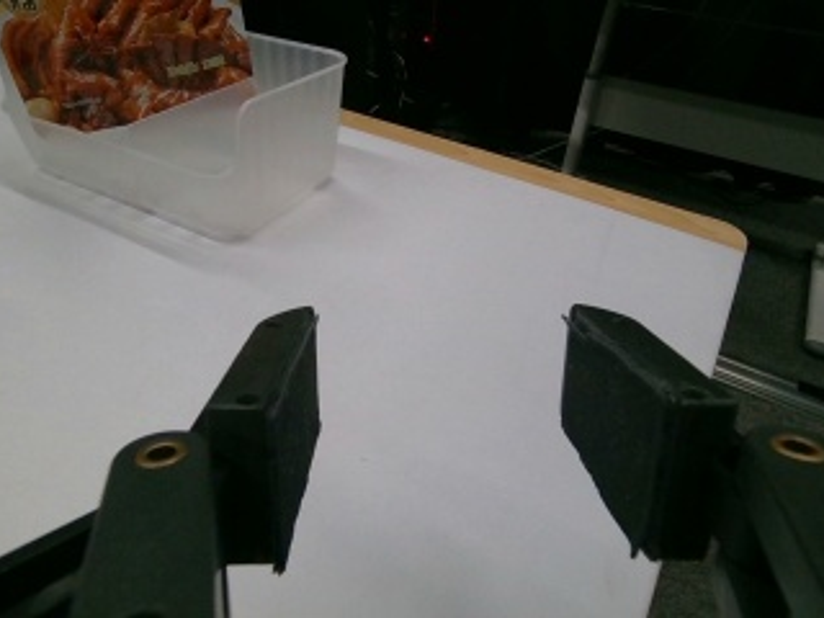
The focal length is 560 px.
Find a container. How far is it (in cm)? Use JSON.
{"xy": [240, 153], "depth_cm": 33.1}
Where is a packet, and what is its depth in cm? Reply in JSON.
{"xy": [112, 60], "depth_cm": 37.5}
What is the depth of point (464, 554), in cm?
21.6
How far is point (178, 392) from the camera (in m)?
0.27
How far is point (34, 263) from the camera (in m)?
0.34
